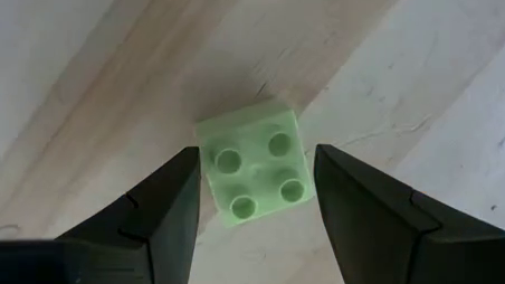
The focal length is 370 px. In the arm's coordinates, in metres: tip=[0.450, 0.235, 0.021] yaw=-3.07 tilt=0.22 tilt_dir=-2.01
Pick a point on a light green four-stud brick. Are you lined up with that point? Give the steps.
Light green four-stud brick: pixel (255, 177)
Going straight down, the gripper lands at: (264, 163)
Gap right in the picture ≈ -0.002 m
Gap up in the picture ≈ -0.005 m
Picture right, in the arm's axes = (cos(yaw), sin(yaw)) = (cos(-3.07), sin(-3.07)) = (-0.997, -0.072)
Picture up, in the arm's axes = (-sin(yaw), cos(yaw)) = (0.072, -0.997)
Move = gap right · picture right + gap up · picture up = -0.002 · (-0.997, -0.072) + (-0.005) · (0.072, -0.997) = (0.002, 0.005) m
Goal = tip + move = (0.450, 0.235) + (0.002, 0.005) = (0.452, 0.240) m
Length of the move = √(0.002² + 0.005²) = 0.005 m
Lined up (within 0.02 m)? 0.005 < 0.02, so yes
